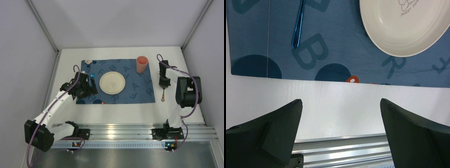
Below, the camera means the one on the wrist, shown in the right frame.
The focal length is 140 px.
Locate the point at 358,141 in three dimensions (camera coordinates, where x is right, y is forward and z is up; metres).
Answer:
(0.047, 0.350, -0.146)

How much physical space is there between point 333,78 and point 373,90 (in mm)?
100

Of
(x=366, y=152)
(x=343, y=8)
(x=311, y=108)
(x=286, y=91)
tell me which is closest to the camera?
(x=343, y=8)

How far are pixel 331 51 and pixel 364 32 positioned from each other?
6.6 cm

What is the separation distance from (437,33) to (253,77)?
34.5 cm

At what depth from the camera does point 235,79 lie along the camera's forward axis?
214 millimetres

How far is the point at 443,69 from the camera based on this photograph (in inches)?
13.15

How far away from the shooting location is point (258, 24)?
0.637ft

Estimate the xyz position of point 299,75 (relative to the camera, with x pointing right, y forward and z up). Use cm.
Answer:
(-7.0, 23.7, 1.6)

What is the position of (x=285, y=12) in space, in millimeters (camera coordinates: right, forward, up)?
(-80, 197, 105)

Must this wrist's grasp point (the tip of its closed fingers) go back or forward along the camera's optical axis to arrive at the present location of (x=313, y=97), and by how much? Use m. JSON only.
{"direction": "forward", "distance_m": 0.115}

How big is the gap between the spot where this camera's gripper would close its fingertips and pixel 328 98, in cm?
12.8

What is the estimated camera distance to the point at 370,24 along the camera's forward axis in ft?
0.743

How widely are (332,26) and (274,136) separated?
189 millimetres

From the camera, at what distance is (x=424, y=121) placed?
0.274ft

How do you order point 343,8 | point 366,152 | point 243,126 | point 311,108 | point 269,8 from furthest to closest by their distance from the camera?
point 366,152
point 311,108
point 343,8
point 269,8
point 243,126

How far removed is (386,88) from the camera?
30.9cm

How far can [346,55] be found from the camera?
24.8 centimetres

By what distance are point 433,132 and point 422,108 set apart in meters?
0.363

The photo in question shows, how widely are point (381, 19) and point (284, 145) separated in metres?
0.239

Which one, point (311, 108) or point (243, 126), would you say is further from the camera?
point (311, 108)

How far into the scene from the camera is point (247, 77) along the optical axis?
217mm

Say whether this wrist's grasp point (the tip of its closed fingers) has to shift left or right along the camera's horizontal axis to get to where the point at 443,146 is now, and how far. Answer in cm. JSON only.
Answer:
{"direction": "right", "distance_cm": 4.3}

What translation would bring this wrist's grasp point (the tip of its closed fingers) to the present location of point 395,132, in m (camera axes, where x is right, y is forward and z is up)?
(0.043, -0.042, -0.019)

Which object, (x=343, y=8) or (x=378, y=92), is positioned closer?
(x=343, y=8)

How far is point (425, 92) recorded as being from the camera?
35.1 cm

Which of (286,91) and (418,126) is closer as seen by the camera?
(418,126)
